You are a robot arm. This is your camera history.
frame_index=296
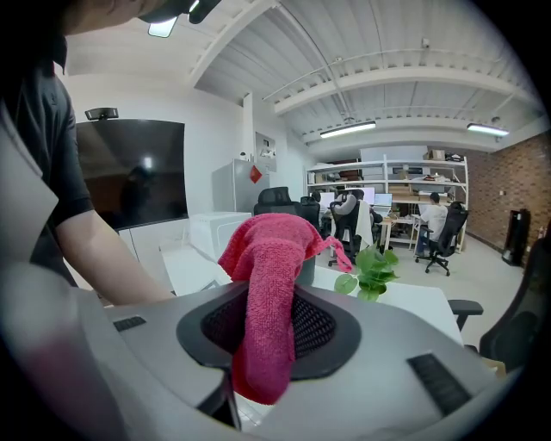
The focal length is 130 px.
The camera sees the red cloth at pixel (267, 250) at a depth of 0.3 feet.
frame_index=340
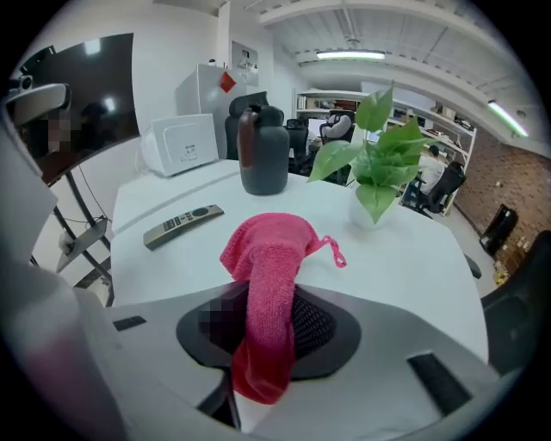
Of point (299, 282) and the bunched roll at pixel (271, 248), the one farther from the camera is point (299, 282).
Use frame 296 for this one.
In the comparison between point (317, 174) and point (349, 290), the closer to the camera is point (349, 290).
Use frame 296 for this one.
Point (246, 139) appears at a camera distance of 6.0 feet.
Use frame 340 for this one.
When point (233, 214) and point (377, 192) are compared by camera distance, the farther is point (233, 214).
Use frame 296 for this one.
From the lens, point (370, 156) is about 10.8 feet away.
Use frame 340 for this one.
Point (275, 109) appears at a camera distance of 0.8 feet.
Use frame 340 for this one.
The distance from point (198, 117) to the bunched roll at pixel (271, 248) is 2.3 feet.
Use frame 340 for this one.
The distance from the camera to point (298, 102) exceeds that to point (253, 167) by 6.6 feet.
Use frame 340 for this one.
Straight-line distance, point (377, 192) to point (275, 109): 0.9 feet.
